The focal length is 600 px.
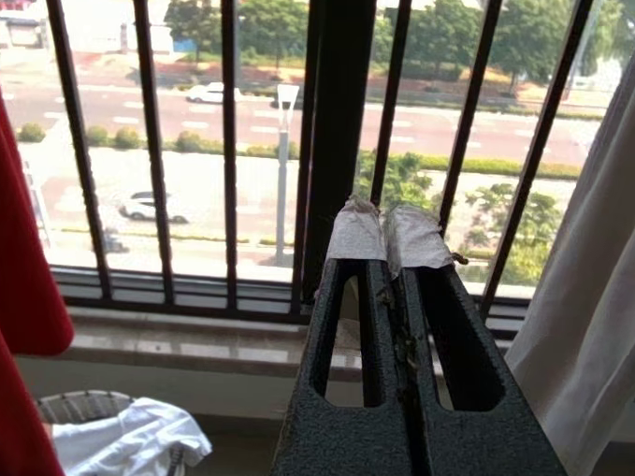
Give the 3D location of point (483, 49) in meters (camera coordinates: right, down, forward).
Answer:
(0.264, -0.297, 0.944)

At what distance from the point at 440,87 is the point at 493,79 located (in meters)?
0.087

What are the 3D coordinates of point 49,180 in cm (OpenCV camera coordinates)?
(-50.6, -10.8, 116.7)

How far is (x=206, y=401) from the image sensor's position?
51.33 inches

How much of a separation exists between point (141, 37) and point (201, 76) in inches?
4.25

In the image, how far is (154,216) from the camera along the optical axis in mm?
1191

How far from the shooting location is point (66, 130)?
43.11 inches

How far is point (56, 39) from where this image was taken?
0.989 m

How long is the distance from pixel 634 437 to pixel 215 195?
39.13 inches

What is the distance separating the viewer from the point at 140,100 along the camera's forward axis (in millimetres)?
1041

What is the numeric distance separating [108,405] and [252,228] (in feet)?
1.351

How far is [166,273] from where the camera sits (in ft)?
4.094

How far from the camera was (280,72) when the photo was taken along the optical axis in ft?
3.255

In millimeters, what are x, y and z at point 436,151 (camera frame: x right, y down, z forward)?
(216, -155, 1073)

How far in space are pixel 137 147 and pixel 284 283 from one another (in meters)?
0.400

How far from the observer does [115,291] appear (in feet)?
4.114

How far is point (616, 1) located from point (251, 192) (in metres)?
0.679

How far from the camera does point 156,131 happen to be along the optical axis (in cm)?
107.4
